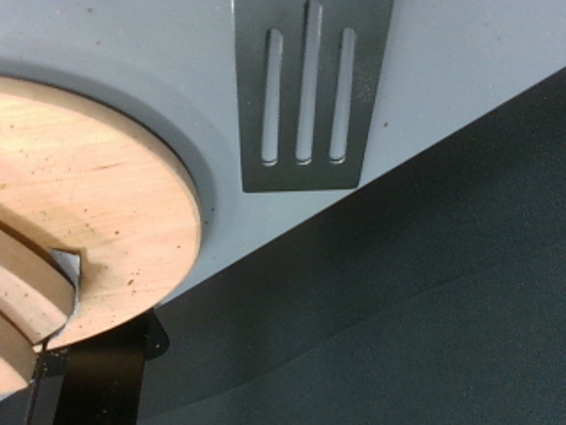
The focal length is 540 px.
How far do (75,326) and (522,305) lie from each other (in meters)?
0.225

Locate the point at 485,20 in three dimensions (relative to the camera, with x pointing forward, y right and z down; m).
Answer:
(0.155, 0.055, -0.054)

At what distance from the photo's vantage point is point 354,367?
1.087 feet

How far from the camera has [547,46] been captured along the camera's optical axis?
163 mm

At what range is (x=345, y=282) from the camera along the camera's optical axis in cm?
37.7

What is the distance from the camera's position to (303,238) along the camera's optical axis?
1.408 feet

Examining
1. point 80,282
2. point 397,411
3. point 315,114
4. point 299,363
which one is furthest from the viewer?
point 299,363

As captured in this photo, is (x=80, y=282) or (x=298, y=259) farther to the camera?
(x=298, y=259)

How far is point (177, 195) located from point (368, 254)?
0.230 m

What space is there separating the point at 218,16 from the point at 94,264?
0.313ft

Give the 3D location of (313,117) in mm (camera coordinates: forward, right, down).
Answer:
(172, 7, -29)

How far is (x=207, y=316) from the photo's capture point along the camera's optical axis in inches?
17.59

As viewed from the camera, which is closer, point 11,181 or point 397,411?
point 11,181

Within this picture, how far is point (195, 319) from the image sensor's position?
45.3cm

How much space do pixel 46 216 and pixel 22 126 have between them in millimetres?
34

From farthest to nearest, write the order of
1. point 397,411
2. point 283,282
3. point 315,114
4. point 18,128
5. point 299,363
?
point 283,282
point 299,363
point 397,411
point 315,114
point 18,128

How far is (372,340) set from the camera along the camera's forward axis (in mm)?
336

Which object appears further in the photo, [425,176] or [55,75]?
[425,176]

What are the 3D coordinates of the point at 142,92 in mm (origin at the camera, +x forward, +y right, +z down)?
(161, -44, -35)

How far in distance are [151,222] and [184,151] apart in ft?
0.084

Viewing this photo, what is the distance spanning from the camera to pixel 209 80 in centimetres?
16.0

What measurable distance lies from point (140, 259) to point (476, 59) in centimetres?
12.7

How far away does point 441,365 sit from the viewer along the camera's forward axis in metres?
0.299
